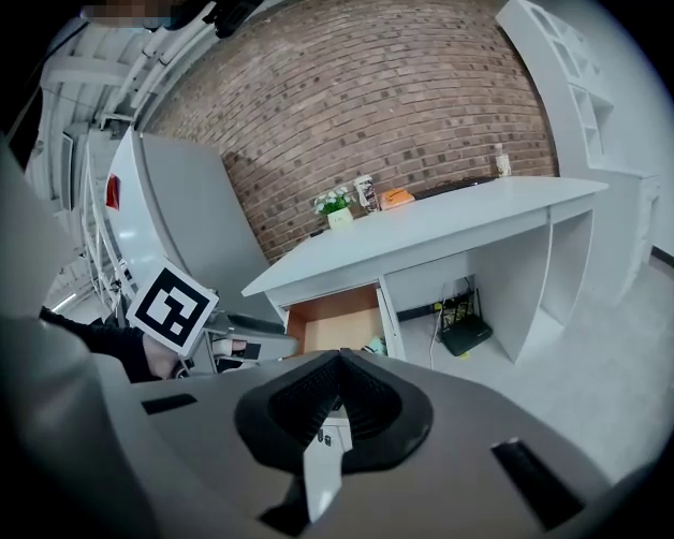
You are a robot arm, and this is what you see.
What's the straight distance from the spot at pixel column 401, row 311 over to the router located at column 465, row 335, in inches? 15.6 in
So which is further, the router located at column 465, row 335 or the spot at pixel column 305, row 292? the router located at column 465, row 335
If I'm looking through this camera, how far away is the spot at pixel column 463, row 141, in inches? 22.3 in
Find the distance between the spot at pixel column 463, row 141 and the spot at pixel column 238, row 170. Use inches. 49.5 in
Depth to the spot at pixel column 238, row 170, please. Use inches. 31.4 in
